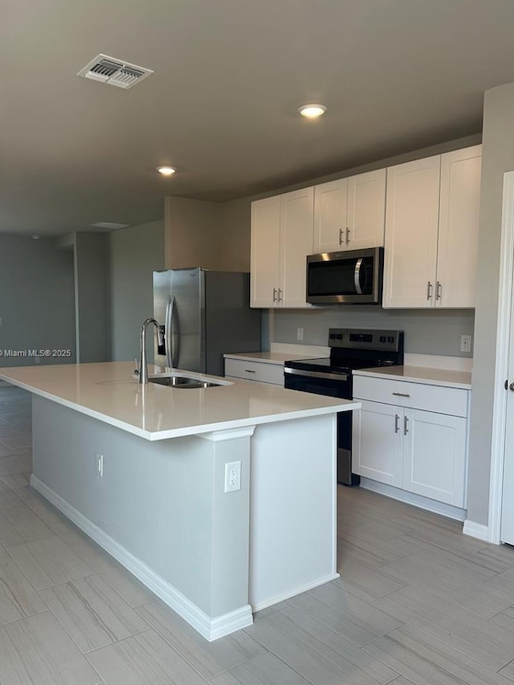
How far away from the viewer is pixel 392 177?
3.84m

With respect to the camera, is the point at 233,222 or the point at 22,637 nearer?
the point at 22,637

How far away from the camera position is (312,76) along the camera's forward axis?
2.79 m

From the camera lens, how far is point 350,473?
13.0 ft

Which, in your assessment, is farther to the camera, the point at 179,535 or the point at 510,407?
the point at 510,407

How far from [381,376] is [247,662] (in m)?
2.16

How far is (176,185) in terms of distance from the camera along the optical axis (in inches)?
204

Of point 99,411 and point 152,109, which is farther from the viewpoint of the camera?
point 152,109

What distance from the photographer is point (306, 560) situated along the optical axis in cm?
249

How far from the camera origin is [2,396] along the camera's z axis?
7.84 meters

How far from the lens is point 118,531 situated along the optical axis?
2770 millimetres

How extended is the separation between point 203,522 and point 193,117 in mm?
2461

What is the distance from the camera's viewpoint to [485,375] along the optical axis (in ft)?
10.0

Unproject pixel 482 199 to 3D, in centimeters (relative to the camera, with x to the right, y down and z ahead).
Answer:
(125, -80, 306)

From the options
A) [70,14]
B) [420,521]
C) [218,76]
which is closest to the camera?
[70,14]

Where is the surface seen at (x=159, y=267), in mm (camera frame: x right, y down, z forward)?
(-1353, -1036, 7526)

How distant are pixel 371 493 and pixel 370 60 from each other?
8.97 ft

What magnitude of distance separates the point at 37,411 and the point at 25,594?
166 cm

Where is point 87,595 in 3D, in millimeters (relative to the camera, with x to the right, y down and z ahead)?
(-765, 1144, 2402)

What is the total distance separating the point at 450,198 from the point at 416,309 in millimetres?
889

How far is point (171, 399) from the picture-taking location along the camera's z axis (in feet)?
8.34

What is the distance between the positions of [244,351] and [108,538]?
2741 millimetres

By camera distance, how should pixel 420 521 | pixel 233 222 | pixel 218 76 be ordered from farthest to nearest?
1. pixel 233 222
2. pixel 420 521
3. pixel 218 76
